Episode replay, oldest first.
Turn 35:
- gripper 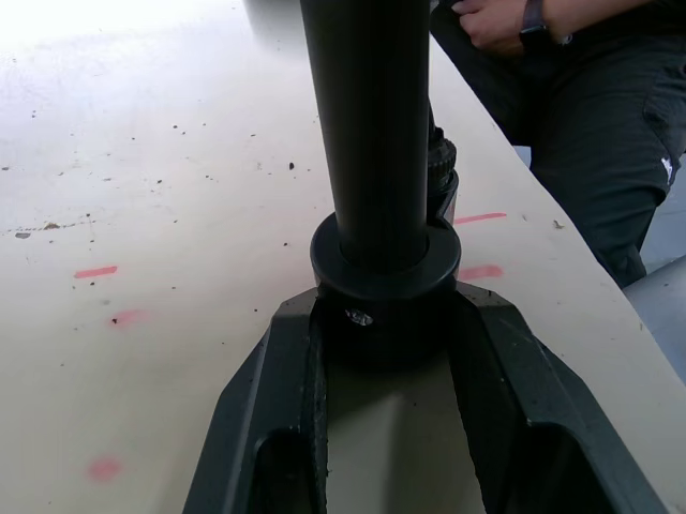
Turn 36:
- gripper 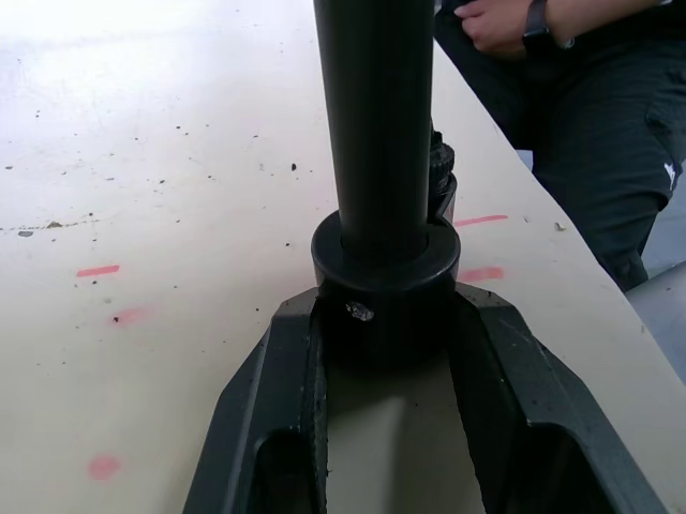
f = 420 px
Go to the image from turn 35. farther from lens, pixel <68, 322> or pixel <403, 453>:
pixel <68, 322>
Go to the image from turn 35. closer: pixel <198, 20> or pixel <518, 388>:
pixel <518, 388>
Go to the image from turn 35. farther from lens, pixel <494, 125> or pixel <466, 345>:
pixel <494, 125>
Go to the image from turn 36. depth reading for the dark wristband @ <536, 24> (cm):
55
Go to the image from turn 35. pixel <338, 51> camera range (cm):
6
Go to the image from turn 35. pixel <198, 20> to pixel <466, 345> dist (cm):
26
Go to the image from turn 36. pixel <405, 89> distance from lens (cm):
6
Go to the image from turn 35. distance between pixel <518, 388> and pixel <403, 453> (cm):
4
